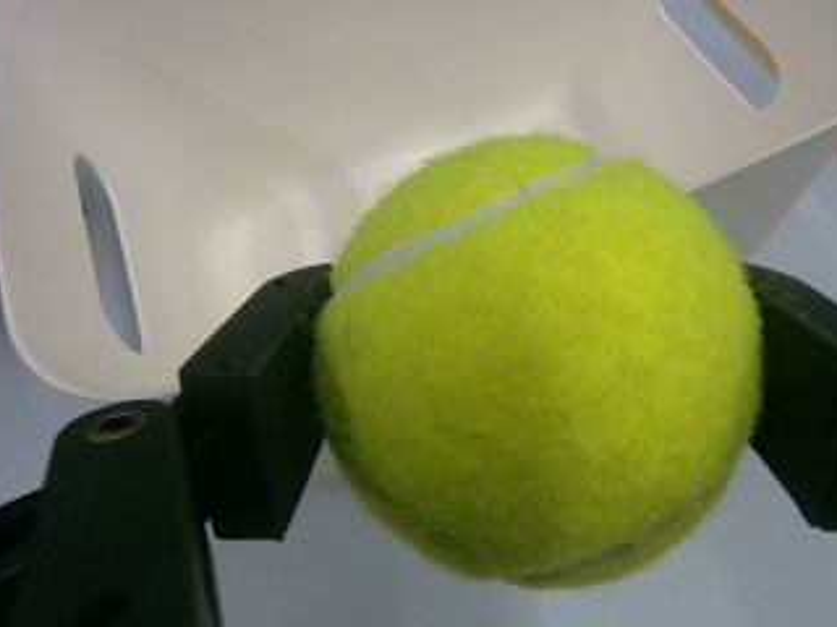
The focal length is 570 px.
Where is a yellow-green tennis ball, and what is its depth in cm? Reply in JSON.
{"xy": [537, 327], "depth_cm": 7.0}
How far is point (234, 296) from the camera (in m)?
0.290
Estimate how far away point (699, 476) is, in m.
0.074
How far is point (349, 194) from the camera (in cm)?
32.3
